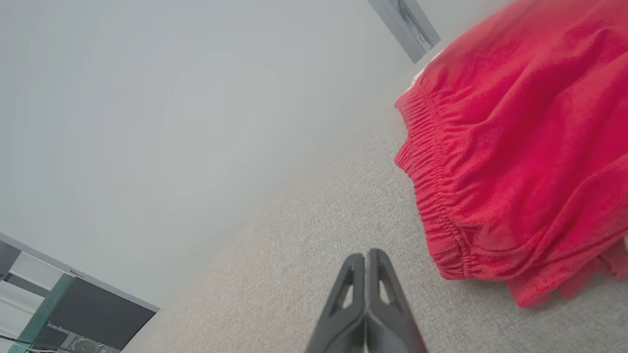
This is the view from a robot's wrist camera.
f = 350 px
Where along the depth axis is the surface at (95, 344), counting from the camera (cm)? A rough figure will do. It's about 120 centimeters away.
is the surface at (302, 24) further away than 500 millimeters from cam Yes.
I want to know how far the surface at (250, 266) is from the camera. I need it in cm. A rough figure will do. Somewhere near 39 centimeters.
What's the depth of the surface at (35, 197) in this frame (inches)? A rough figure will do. I'd say 30 inches.
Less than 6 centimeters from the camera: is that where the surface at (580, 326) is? No.
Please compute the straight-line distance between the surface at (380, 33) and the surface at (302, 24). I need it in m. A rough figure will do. Approximately 0.15 meters.
